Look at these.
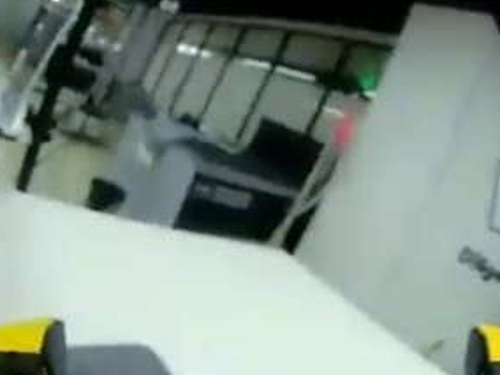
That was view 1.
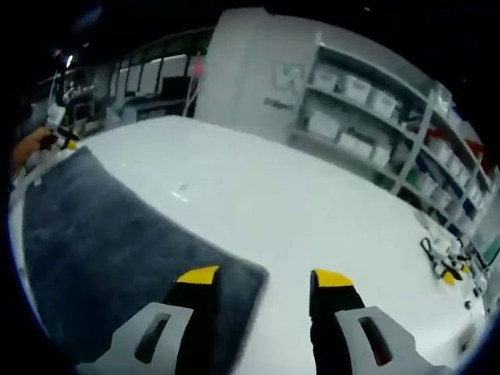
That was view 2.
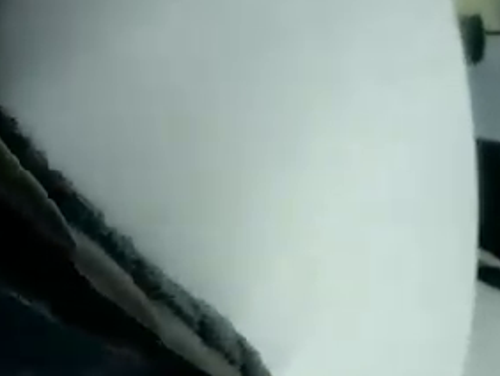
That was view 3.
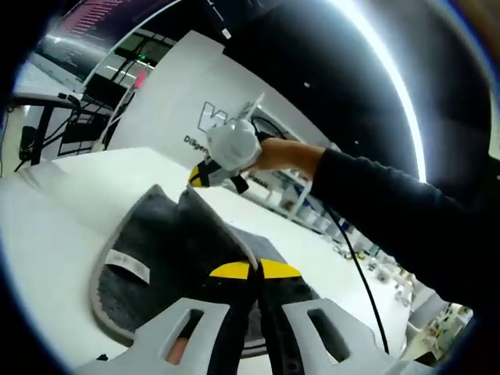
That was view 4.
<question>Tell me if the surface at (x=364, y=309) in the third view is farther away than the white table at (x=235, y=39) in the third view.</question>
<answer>Yes.</answer>
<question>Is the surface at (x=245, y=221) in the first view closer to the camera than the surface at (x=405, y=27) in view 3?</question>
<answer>No.</answer>
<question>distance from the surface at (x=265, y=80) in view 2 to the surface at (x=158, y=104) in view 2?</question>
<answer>160.3 cm.</answer>
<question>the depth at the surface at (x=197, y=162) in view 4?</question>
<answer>257.9 cm.</answer>
